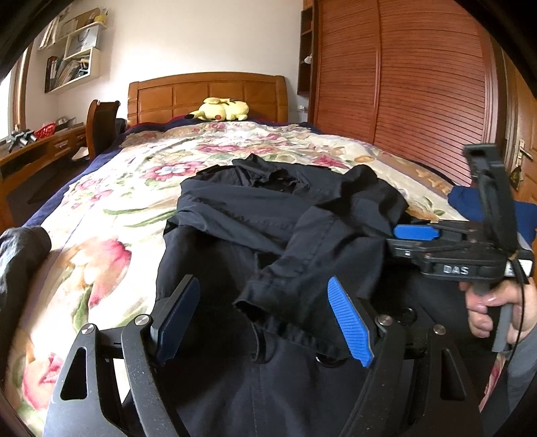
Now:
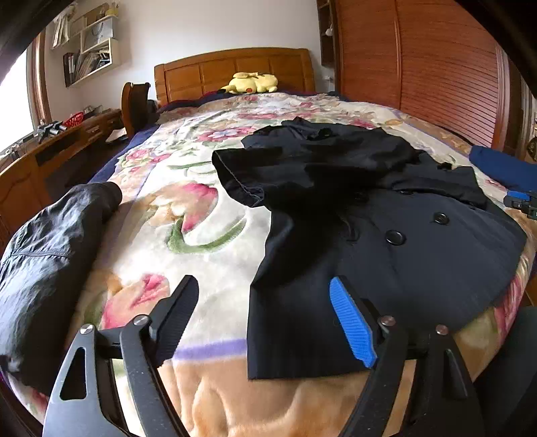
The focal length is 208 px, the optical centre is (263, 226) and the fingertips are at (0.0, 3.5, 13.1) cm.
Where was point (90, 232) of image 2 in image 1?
[14, 289]
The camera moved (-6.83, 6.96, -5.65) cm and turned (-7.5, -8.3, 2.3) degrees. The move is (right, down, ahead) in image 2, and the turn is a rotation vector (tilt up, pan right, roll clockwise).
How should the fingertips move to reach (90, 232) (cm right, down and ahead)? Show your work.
Same point in image 1: (14, 289)
Lens distortion: too large to triangulate
Estimated depth ≈ 21.6 cm
Right of the camera ≈ -24.2 cm
Down from the camera ≈ 0.8 cm
Offset = (right, down, depth) - fingertips = (-24.2, 0.8, 21.6) - (0.0, 3.5, 13.1) = (-24.2, -2.7, 8.5) cm
Between the fingers? no
